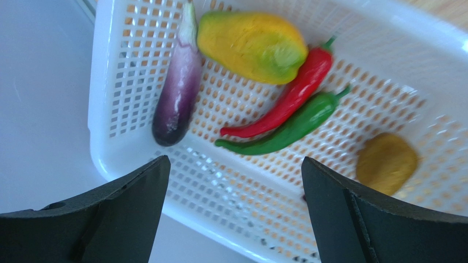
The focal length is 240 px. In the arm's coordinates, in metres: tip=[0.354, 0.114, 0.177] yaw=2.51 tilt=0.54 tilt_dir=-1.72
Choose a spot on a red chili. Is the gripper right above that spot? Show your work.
Red chili: at (285, 104)
Going straight down, the gripper lands at: (271, 100)
Offset right in the picture ≈ 0.019 m
Offset up in the picture ≈ 0.005 m
Picture right, in the arm's axes = (cos(yaw), sin(yaw)) = (cos(2.51), sin(2.51)) = (-0.807, 0.590)
Picture up, in the arm's axes = (-sin(yaw), cos(yaw)) = (-0.590, -0.807)
Move = offset right × picture right + offset up × picture up = 0.019 × (-0.807, 0.590) + 0.005 × (-0.590, -0.807) = (-0.018, 0.007) m
Target = tip + move = (0.354, 0.114) + (-0.018, 0.007) = (0.336, 0.121) m
Length of the move = √((-0.018)² + 0.007²) = 0.019 m
Lined up (within 0.02 m)? 0.019 < 0.02, so yes
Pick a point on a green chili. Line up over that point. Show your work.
Green chili: at (291, 129)
Going straight down, the gripper lands at: (271, 100)
Offset right in the picture ≈ 0.026 m
Offset up in the picture ≈ -0.024 m
Picture right, in the arm's axes = (cos(yaw), sin(yaw)) = (cos(2.51), sin(2.51)) = (-0.807, 0.590)
Picture up, in the arm's axes = (-sin(yaw), cos(yaw)) = (-0.590, -0.807)
Move = offset right × picture right + offset up × picture up = 0.026 × (-0.807, 0.590) + (-0.024) × (-0.590, -0.807) = (-0.007, 0.035) m
Target = tip + move = (0.354, 0.114) + (-0.007, 0.035) = (0.347, 0.149) m
Length of the move = √((-0.007)² + 0.035²) = 0.036 m
Lined up already (within 0.02 m)? 0.036 ≥ 0.02, so no
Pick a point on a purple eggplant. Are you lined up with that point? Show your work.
Purple eggplant: at (178, 90)
Going straight down, the gripper lands at: (271, 100)
Offset right in the picture ≈ -0.101 m
Offset up in the picture ≈ 0.014 m
Picture right, in the arm's axes = (cos(yaw), sin(yaw)) = (cos(2.51), sin(2.51)) = (-0.807, 0.590)
Picture up, in the arm's axes = (-sin(yaw), cos(yaw)) = (-0.590, -0.807)
Move = offset right × picture right + offset up × picture up = -0.101 × (-0.807, 0.590) + 0.014 × (-0.590, -0.807) = (0.073, -0.071) m
Target = tip + move = (0.354, 0.114) + (0.073, -0.071) = (0.427, 0.043) m
Length of the move = √(0.073² + (-0.071)²) = 0.102 m
Lined up (within 0.02 m)? 0.102 ≥ 0.02, so no
